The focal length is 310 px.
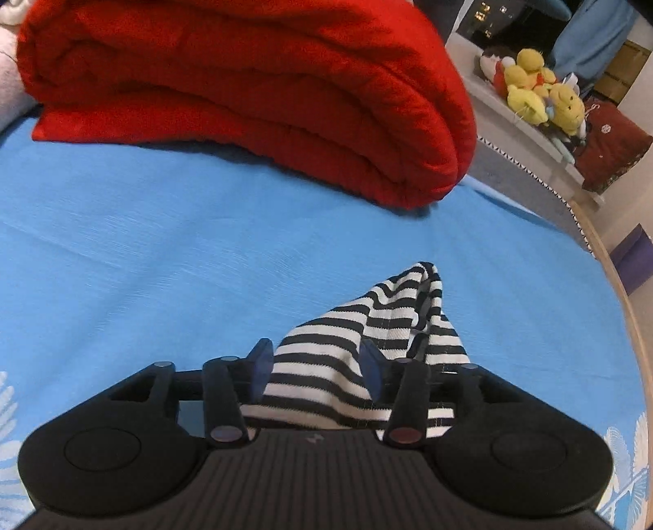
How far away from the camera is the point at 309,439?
0.191 ft

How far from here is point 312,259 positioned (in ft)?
0.893

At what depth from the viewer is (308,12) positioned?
6.07 inches

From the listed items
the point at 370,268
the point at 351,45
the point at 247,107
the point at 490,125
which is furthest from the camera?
the point at 490,125

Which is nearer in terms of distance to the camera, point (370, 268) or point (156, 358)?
point (156, 358)

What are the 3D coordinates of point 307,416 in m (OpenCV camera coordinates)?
(-0.006, 0.081, 0.155)

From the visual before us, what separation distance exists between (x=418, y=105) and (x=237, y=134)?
0.173 meters

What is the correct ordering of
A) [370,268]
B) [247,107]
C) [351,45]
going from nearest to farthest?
1. [351,45]
2. [247,107]
3. [370,268]

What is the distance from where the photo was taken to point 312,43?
0.177m

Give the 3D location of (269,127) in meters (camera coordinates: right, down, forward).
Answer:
(-0.047, -0.139, 0.265)

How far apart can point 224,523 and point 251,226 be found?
25.2 cm

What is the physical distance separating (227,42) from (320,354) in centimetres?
24.0

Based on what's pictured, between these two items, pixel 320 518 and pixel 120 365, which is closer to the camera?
pixel 320 518

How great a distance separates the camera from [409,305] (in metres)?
0.206

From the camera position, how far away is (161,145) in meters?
0.287

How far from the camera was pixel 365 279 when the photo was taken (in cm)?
28.1

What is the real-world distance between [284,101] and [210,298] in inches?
6.97

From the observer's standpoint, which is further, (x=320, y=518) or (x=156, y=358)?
(x=156, y=358)

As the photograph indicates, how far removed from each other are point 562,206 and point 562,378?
750mm

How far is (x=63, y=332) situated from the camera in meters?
0.155

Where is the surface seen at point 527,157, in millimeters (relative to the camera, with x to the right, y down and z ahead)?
(647, -352, 723)

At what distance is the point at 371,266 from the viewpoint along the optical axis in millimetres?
293

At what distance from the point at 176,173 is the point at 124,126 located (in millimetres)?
87
